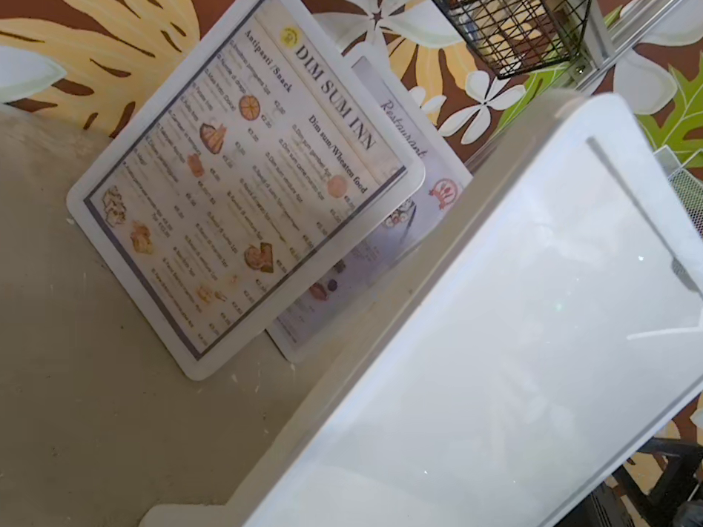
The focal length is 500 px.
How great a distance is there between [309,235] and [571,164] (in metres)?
0.232

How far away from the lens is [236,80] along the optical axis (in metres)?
0.348

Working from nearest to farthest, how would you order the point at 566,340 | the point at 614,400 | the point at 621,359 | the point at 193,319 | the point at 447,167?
the point at 566,340
the point at 621,359
the point at 614,400
the point at 193,319
the point at 447,167

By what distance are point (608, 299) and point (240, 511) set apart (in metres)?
0.134

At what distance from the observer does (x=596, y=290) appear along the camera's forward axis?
0.522ft

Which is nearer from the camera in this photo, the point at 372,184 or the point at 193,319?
the point at 372,184

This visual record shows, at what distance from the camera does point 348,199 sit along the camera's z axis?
334mm

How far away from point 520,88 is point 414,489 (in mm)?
715

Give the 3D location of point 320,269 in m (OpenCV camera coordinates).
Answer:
(-0.021, 0.005, 0.342)

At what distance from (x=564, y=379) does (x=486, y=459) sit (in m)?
0.044

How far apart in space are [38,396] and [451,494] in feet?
0.782

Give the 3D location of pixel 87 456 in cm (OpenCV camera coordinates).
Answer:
(-15.4, 10.6, 28.1)

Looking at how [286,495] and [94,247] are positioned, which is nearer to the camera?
[286,495]

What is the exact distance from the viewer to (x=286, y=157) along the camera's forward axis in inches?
13.46

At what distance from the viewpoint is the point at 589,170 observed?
0.125 m

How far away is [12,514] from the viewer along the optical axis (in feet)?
0.783

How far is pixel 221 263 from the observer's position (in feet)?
1.162

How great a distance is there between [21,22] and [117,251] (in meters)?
0.181

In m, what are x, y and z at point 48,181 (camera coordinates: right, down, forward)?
(-0.231, -0.057, 0.386)

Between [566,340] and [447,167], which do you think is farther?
[447,167]

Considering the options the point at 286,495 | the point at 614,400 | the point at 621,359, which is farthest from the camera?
the point at 614,400

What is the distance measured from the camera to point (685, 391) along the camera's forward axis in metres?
0.250

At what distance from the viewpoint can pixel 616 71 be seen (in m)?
0.778
